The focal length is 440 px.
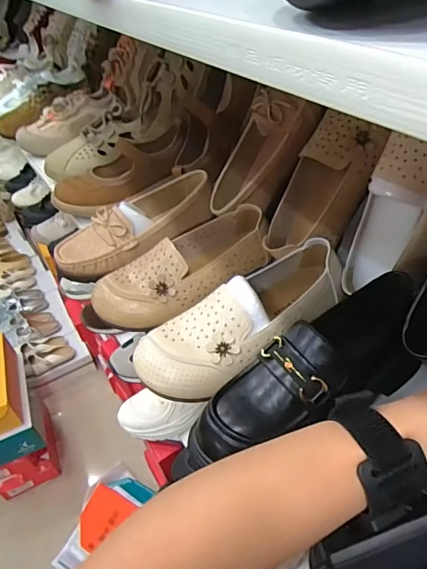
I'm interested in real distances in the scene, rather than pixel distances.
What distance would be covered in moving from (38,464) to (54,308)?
695 mm

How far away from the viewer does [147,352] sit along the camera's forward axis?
1.417 feet

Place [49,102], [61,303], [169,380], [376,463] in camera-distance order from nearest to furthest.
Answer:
[376,463], [169,380], [49,102], [61,303]

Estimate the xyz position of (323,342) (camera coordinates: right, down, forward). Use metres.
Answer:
(0.092, 0.048, 0.368)

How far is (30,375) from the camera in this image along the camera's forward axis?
1.606 metres

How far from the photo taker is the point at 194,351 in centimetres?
41.9

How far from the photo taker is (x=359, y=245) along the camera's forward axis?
1.546ft

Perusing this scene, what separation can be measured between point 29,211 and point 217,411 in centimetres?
115.7

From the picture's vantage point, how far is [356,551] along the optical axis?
0.776 feet

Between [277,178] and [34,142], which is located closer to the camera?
[277,178]

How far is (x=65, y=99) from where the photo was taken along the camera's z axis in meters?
0.900

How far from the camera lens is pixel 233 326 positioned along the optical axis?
0.417 m

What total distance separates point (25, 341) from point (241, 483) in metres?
1.711

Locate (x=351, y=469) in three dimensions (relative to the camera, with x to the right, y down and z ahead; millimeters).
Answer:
(67, 90, 212)

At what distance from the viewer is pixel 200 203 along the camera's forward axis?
0.592 m

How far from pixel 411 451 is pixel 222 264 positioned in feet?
1.044

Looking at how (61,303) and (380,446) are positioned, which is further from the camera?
(61,303)

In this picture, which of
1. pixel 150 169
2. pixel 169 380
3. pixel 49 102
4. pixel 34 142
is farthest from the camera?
pixel 49 102

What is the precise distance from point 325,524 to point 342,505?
0.013m

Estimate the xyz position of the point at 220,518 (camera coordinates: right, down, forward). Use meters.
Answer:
(0.003, 0.107, 0.200)

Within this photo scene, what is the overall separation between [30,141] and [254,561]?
0.853m

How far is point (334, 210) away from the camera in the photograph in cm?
47.8

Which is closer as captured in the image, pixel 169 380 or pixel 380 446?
pixel 380 446
